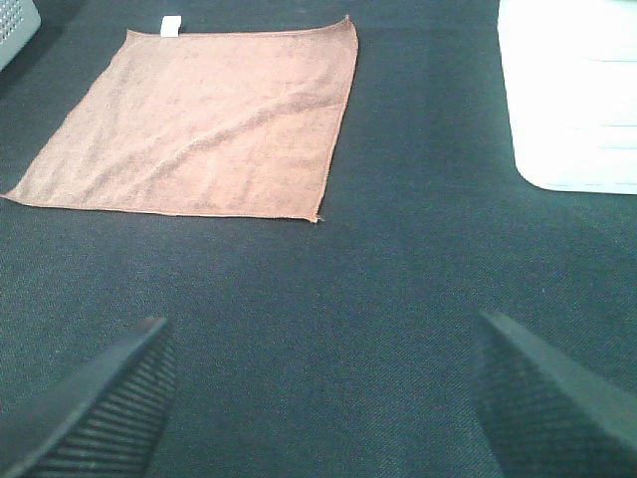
what is the distance from camera to the spot at 341,61 minus the distance to the spot at 103,443
Answer in cm.
54.4 centimeters

What distance is the spot at 216,135 from the camera at in cm?
55.2 centimeters

Need depth of the spot at 347,232 from the camera. Answer in cm.
45.7 centimeters

What is the direct line distance between the spot at 347,232 and the spot at 216,135 in cm?
19.9 centimeters

Measure how far the spot at 103,443 and the spot at 341,61 are from each other. Answer in cm.
59.7 centimeters

What's the distance from my viewpoint to the spot at 55,361 in cm?
39.6 centimeters

